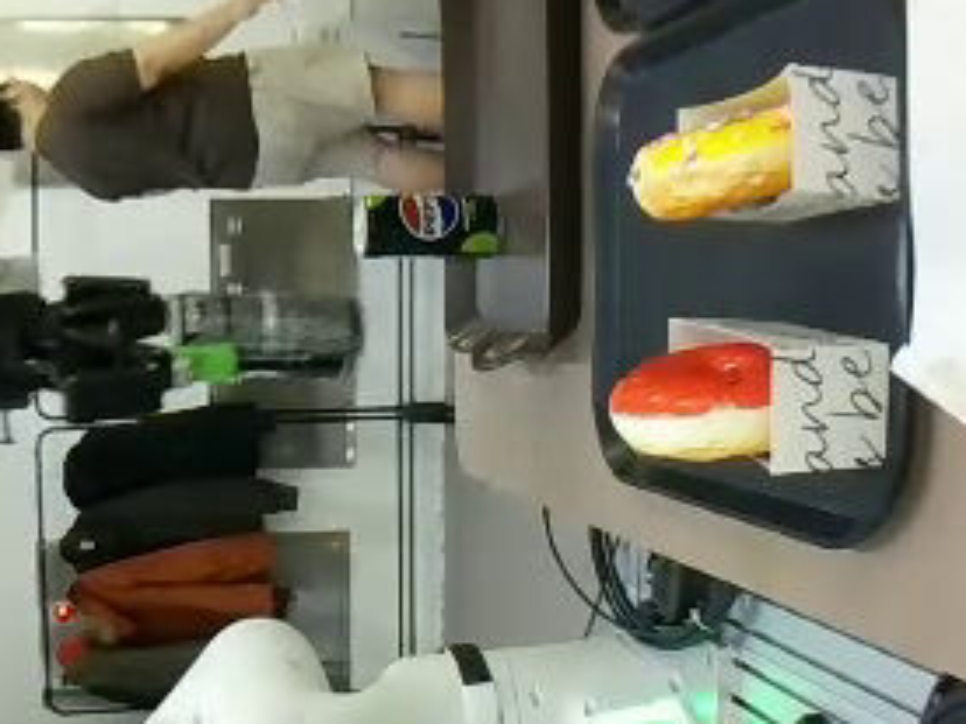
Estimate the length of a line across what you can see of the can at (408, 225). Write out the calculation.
Real span ≈ 11.9 cm
Edge pixels: (355, 225), (502, 225)
Span in pixels = 502 − 355 = 147 px
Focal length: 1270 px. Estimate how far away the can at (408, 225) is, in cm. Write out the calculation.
Distance from the camera = focal length × real span / span in pixels = 1270 × 11.9 / 147 = 102.8 cm
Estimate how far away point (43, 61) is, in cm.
376.3
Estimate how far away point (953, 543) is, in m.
0.473
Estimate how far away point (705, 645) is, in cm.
98.0
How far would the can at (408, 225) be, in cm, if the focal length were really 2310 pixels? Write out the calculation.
Distance from the camera = focal length × real span / span in pixels = 2310 × 11.9 / 147 = 187.0 cm
